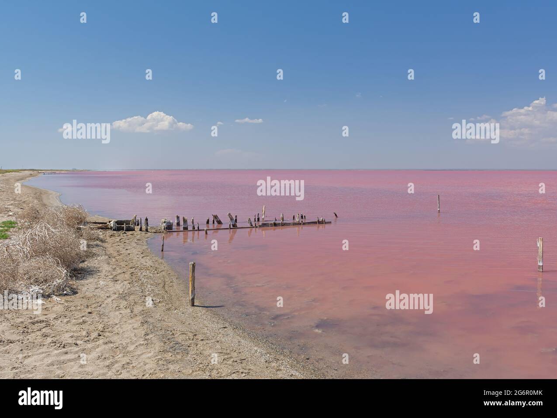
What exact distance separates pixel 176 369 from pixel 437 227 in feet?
94.5

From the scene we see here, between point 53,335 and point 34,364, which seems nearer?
point 34,364

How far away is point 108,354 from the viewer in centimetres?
861

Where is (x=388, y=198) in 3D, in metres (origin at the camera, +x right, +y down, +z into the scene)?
(18.42, -1.78, 60.12)

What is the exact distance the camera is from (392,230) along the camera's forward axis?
97.2ft

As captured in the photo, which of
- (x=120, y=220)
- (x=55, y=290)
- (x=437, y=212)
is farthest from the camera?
(x=437, y=212)

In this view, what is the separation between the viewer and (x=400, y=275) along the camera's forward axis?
17.0 m

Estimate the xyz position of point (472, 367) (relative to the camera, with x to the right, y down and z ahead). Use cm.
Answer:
(493, 404, 915)

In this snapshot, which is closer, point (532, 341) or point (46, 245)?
point (532, 341)

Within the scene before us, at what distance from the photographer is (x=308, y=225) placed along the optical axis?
3277 cm

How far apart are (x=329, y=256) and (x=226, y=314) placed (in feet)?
32.6

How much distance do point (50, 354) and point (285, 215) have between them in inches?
1269

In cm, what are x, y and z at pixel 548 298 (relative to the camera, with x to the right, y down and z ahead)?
(1056, 352, 1404)

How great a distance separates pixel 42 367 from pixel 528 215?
144 feet

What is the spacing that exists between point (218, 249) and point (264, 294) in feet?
30.5

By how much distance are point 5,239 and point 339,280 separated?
15.4m

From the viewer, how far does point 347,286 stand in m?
15.5

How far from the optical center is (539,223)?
3265 cm

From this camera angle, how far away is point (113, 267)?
16777 mm

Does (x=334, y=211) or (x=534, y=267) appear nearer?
(x=534, y=267)

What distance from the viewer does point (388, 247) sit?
916 inches

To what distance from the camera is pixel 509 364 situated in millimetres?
9302
